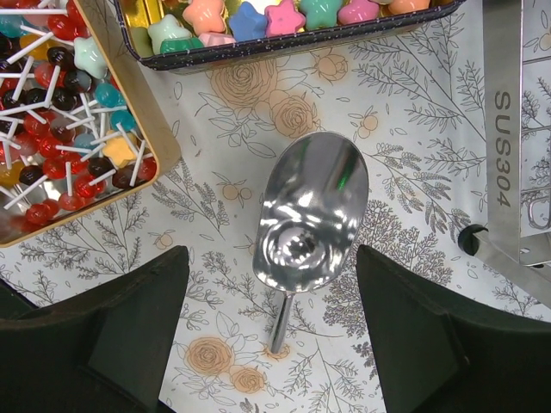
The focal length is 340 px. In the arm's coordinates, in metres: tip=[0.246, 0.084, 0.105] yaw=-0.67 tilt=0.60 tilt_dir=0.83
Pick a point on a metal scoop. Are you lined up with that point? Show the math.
Metal scoop: pixel (314, 206)
Where the gripper would land, going straight down: (271, 235)
Error right in the image ≈ 0.022 m
Error up in the image ≈ 0.015 m
Image right, in the arm's axes = (cos(yaw), sin(yaw)) = (cos(-0.67), sin(-0.67)) = (0.784, -0.621)
Image up, in the arm's axes = (-sin(yaw), cos(yaw)) = (0.621, 0.784)
Move = error right × image right + error up × image up = 0.022 × (0.784, -0.621) + 0.015 × (0.621, 0.784) = (0.027, -0.002) m
New position = tip + move = (0.246, 0.084) + (0.027, -0.002) = (0.273, 0.082) m
Distance to move = √(0.027² + (-0.002)²) = 0.027 m
Lined up (within 0.02 m)? 0.027 ≥ 0.02, so no
